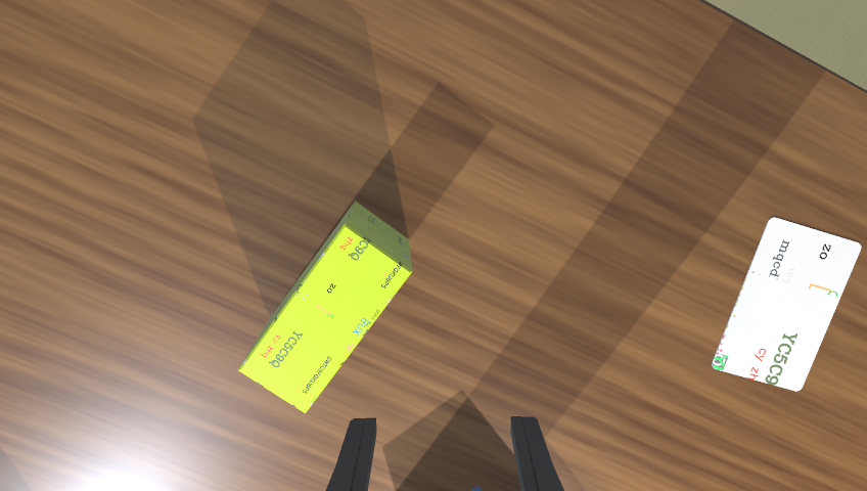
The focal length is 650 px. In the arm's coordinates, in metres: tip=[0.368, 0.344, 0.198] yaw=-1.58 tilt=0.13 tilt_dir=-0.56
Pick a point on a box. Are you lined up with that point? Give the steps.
Box: pixel (329, 308)
Spot straight below the gripper: (416, 250)
Error right in the picture ≈ -0.037 m
Error up in the picture ≈ -0.007 m
Picture right, in the arm's axes = (cos(yaw), sin(yaw)) = (cos(-1.58), sin(-1.58)) = (-0.009, -1.000)
Picture up, in the arm's axes = (-sin(yaw), cos(yaw)) = (1.000, -0.009)
Move = error right · picture right + error up · picture up = -0.037 · (-0.009, -1.000) + (-0.007) · (1.000, -0.009) = (-0.007, 0.037) m
New position = tip + move = (0.368, 0.344) + (-0.007, 0.037) = (0.361, 0.381) m
Length of the move = √((-0.007)² + 0.037²) = 0.038 m
Lined up (within 0.02 m)? 0.038 ≥ 0.02, so no
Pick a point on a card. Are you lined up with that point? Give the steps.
Card: pixel (785, 304)
Spot straight below the gripper: (416, 250)
Error right in the picture ≈ 0.195 m
Error up in the picture ≈ -0.034 m
Picture right, in the arm's axes = (cos(yaw), sin(yaw)) = (cos(-1.58), sin(-1.58)) = (-0.009, -1.000)
Picture up, in the arm's axes = (-sin(yaw), cos(yaw)) = (1.000, -0.009)
Move = error right · picture right + error up · picture up = 0.195 · (-0.009, -1.000) + (-0.034) · (1.000, -0.009) = (-0.036, -0.195) m
New position = tip + move = (0.368, 0.344) + (-0.036, -0.195) = (0.332, 0.149) m
Length of the move = √((-0.036)² + (-0.195)²) = 0.198 m
Lined up (within 0.02 m)? 0.198 ≥ 0.02, so no
